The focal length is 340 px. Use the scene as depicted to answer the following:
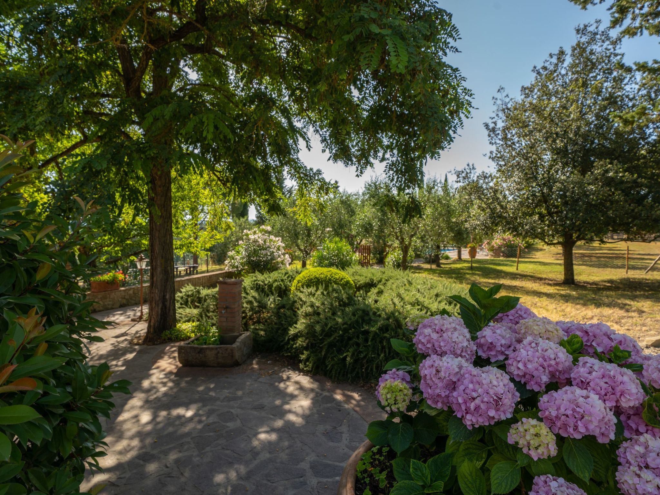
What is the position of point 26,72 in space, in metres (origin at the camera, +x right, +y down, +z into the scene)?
(-5.06, -2.93, 5.68)

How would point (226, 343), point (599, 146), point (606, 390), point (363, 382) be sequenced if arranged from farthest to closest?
point (599, 146)
point (226, 343)
point (363, 382)
point (606, 390)

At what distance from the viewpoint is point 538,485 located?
122cm

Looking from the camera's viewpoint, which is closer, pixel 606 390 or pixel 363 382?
pixel 606 390

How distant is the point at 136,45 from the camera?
668cm

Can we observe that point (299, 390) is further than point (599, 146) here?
No

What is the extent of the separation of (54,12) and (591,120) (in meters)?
15.7

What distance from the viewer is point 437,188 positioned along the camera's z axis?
64.0ft

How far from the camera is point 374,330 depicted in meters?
4.96

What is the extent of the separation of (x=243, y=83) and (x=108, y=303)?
7.51 metres

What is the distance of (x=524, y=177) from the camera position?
13461mm

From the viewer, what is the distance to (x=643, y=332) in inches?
288

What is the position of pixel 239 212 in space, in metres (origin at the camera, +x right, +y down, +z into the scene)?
(-7.16, -2.76, 26.89)

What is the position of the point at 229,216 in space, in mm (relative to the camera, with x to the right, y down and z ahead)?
(-3085, -943, 10438)

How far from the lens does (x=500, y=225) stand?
1414 cm

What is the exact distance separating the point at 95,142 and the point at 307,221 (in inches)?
184

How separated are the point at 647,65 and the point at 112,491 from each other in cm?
1374

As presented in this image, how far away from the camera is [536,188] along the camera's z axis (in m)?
13.0

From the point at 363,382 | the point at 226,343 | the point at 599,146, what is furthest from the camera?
the point at 599,146

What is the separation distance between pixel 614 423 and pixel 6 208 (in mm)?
2334

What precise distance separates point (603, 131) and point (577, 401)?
1516 cm

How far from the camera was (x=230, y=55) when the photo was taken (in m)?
5.48

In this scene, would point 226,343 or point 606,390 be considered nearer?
point 606,390
